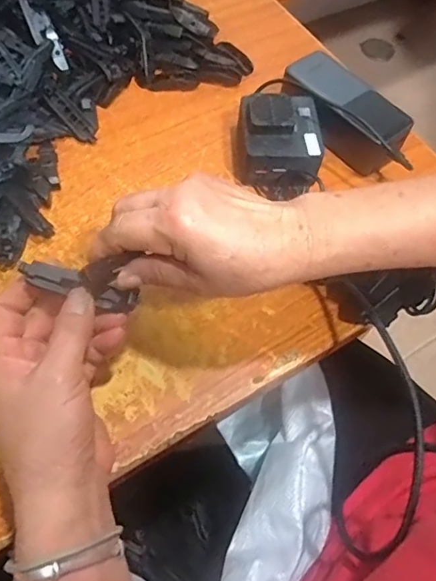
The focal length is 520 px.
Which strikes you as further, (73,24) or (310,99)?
(73,24)

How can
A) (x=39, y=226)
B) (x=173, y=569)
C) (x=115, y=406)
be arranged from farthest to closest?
(x=173, y=569) > (x=39, y=226) > (x=115, y=406)

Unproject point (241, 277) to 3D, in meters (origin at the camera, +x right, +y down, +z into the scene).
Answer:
(0.014, -0.009, 0.305)

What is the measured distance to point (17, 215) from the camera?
0.44 meters

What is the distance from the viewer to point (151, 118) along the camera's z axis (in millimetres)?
517

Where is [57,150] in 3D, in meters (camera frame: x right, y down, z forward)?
(-0.155, -0.135, 0.487)

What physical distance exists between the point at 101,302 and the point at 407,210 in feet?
0.65

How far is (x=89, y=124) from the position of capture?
49.3 cm

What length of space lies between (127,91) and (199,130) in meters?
0.09

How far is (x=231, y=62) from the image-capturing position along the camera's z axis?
0.54 meters

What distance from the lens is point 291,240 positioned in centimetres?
30.4

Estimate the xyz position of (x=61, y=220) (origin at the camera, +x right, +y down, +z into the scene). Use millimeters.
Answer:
(-138, -63, 454)

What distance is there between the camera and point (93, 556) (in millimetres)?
291

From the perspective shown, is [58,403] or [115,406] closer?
[58,403]

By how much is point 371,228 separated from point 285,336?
140 millimetres

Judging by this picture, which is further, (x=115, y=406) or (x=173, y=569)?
(x=173, y=569)

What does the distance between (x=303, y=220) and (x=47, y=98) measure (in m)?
0.32

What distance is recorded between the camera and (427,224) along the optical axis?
0.30 meters

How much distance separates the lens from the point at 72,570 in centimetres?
27.9

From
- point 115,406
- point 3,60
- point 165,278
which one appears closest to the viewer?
point 165,278

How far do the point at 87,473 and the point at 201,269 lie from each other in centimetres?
12.8

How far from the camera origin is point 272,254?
30.3cm

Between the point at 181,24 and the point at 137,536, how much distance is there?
599 mm
